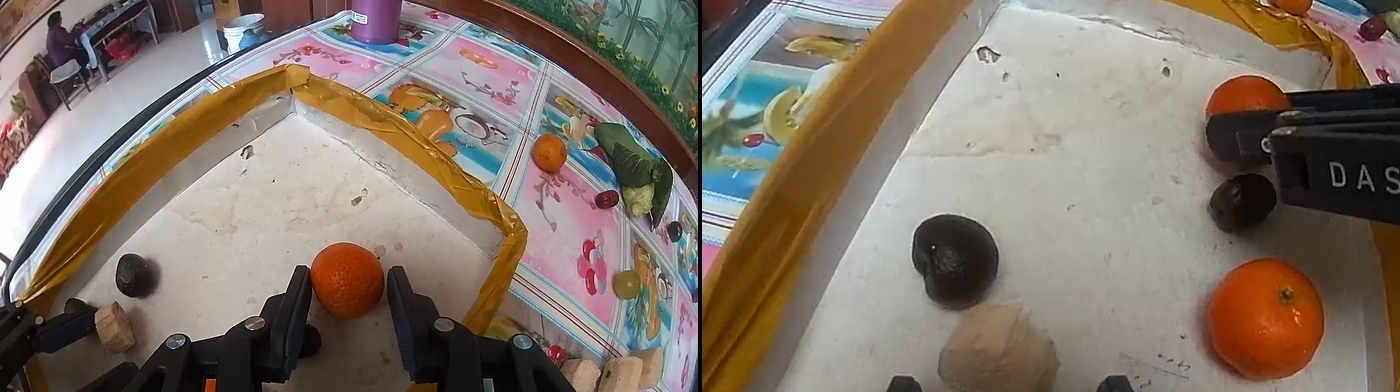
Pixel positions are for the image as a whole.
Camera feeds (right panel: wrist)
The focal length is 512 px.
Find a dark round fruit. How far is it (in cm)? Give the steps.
Pixel: (954, 260)
Edges: (921, 276), (994, 240)
Apparent size = √((994 − 921)² + (276 − 240)²) = 81 px
True size ≈ 2.3 cm
Depth = focal length × true size ÷ apparent size = 512 × 2.3 ÷ 81 = 14.5 cm
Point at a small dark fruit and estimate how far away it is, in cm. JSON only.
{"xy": [1241, 204], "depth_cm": 16.0}
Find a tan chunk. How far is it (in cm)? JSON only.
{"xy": [999, 368], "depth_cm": 11.5}
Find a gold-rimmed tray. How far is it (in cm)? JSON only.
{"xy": [816, 152], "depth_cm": 12.9}
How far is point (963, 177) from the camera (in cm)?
17.7
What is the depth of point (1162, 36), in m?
0.232
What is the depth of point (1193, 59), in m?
0.228
